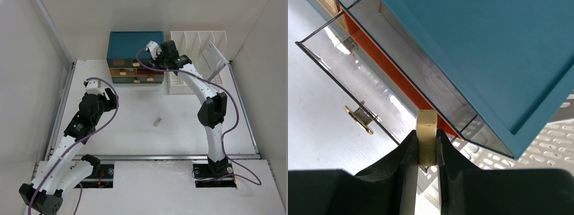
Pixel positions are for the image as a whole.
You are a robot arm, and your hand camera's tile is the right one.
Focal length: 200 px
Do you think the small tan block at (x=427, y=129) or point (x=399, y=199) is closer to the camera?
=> point (x=399, y=199)
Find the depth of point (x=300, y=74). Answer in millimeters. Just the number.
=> 293
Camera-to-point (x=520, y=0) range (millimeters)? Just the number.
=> 124
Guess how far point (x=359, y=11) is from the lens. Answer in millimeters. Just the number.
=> 161
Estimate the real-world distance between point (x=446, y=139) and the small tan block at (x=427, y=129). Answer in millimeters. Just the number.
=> 15
